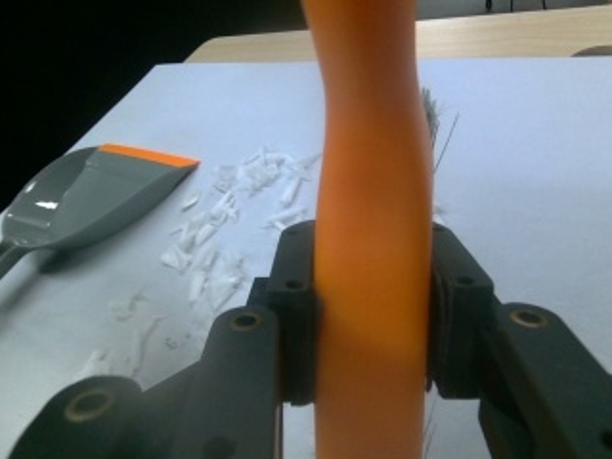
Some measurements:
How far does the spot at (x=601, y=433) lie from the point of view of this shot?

It's about 4.5 cm away.

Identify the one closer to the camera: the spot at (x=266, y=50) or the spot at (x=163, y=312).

The spot at (x=163, y=312).

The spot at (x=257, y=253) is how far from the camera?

I'd estimate 29.4 cm.

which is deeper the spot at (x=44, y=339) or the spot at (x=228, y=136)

the spot at (x=228, y=136)

